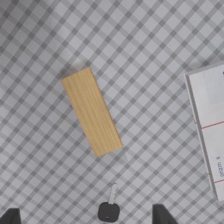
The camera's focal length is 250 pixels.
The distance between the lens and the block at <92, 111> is 27.3 cm.
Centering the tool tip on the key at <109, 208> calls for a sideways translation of 1.9 cm right.
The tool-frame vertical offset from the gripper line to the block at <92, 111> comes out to 0.9 cm up.
